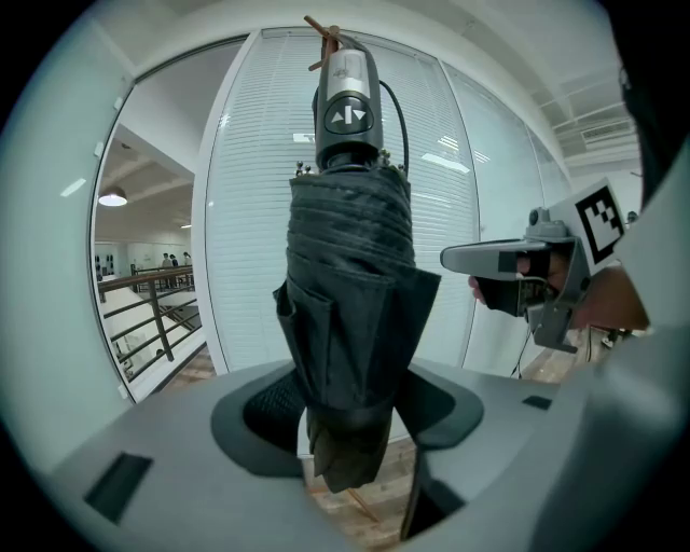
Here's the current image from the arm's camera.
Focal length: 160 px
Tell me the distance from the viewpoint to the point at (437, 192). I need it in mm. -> 537mm
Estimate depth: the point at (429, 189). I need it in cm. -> 53.0cm
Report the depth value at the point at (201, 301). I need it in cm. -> 41.6cm
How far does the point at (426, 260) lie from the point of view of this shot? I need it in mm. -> 561mm
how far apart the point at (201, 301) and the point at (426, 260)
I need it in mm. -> 784mm
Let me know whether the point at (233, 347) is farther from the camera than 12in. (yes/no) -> Yes
